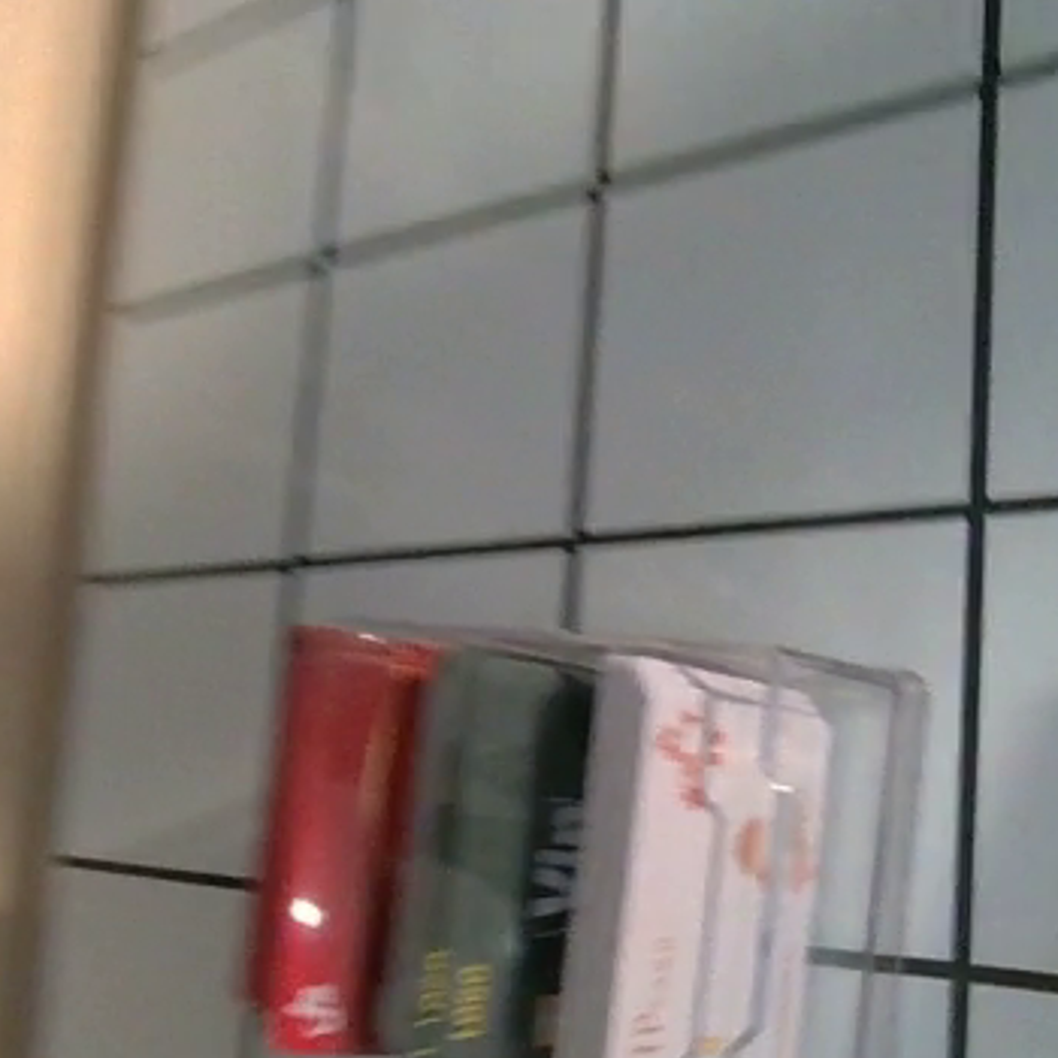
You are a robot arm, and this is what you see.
[request] Which horizontal direction does the dark card located at x=494, y=875 take toward the red card located at x=334, y=841 in this image, right or left?
[reply] left
[request] Is the red card located at x=334, y=841 thinner than 6.3 cm across?
[reply] Yep.
